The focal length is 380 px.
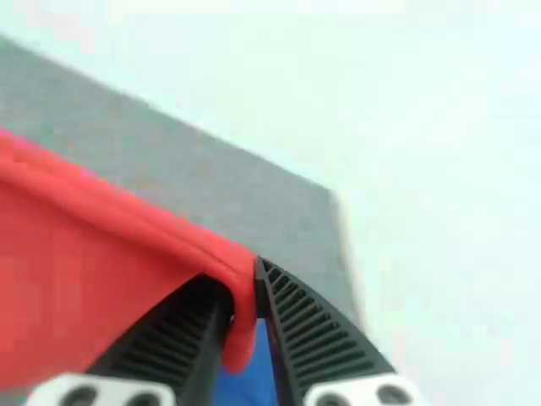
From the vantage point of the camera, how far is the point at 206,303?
0.110m

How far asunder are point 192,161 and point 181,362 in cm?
49.1

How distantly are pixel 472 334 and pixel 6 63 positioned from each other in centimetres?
68.3

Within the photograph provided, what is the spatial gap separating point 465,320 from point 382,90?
34.9cm

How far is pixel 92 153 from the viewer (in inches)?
18.01

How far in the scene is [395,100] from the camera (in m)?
0.590

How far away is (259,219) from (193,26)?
27.5 cm

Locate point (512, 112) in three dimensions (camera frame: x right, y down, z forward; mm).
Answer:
(321, -124, 525)

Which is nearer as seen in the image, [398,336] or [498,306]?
[498,306]

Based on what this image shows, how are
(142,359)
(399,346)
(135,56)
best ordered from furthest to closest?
(399,346) → (135,56) → (142,359)

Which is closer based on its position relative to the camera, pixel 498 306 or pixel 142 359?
pixel 142 359

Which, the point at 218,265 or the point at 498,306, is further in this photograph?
the point at 498,306

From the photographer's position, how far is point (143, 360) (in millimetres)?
84

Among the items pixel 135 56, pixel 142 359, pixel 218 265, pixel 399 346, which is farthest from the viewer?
pixel 399 346

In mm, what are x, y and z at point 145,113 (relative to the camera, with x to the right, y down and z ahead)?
(-191, -129, 549)

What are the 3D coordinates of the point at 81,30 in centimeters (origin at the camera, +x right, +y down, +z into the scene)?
(-23.7, -20.8, 46.0)

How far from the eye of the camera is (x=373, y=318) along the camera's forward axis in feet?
2.023

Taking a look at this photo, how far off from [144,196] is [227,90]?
194 mm

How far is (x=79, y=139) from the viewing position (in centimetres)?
45.7

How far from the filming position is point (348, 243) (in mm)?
691

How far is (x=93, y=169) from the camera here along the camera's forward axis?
1.460 feet

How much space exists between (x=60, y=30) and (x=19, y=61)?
66mm

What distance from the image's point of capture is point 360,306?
0.614 metres
